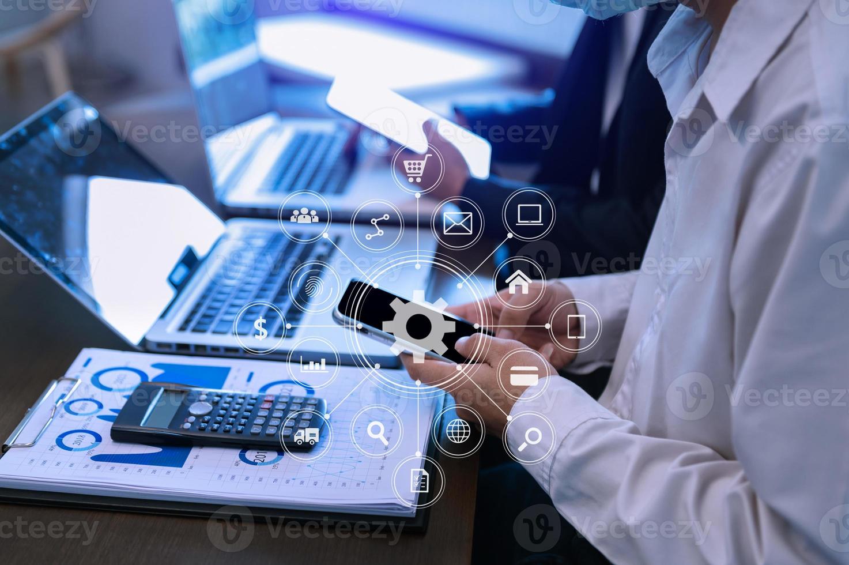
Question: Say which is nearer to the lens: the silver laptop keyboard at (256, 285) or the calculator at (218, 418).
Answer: The calculator is closer.

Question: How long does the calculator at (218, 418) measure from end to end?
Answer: Around 15.8 cm long.

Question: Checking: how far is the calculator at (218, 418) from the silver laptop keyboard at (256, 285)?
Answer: I get 18.2 cm.

